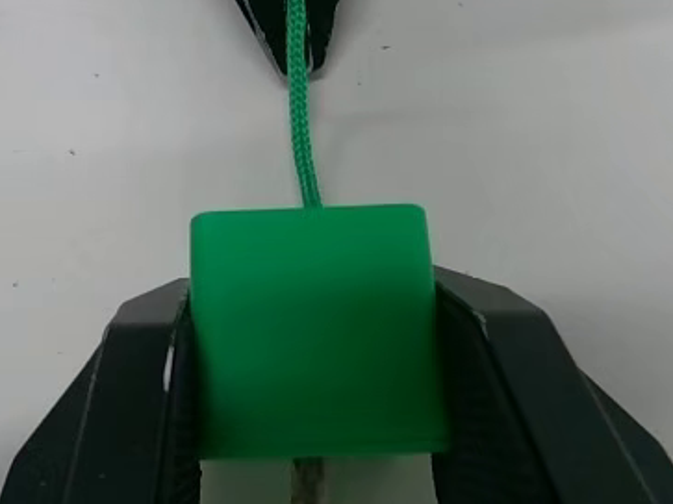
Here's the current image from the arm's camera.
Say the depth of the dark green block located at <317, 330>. I'd estimate 81 millimetres.
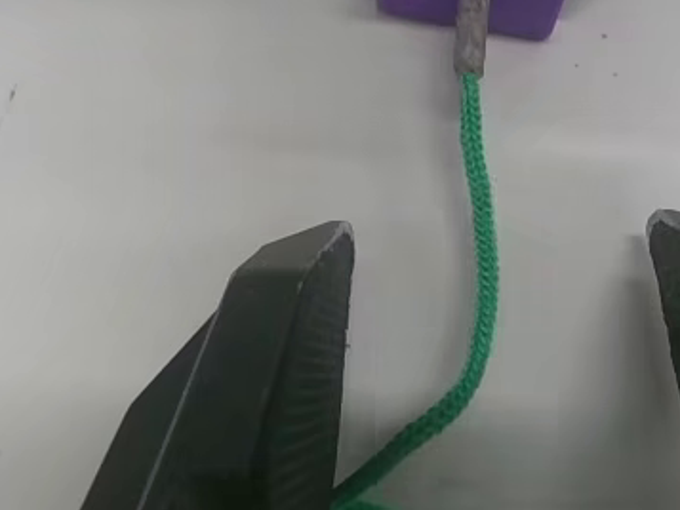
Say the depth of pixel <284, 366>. I'd estimate 67 millimetres.
